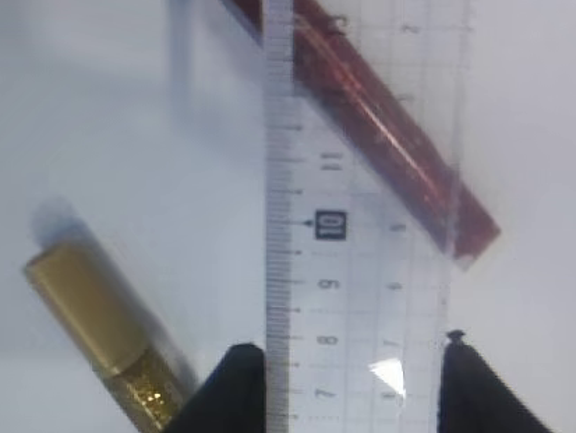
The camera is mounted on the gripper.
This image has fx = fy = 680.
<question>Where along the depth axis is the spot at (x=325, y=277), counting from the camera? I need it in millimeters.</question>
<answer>117 millimeters</answer>
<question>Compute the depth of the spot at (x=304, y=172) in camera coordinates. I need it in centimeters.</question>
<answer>11.1 centimeters</answer>
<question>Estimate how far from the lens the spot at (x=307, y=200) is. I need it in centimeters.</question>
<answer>11.2 centimeters</answer>
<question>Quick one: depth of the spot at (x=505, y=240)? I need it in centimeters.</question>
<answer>16.6 centimeters</answer>
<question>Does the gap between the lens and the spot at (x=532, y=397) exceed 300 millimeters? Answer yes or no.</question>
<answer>no</answer>
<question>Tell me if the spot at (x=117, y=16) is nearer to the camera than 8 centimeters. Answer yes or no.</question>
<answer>no</answer>
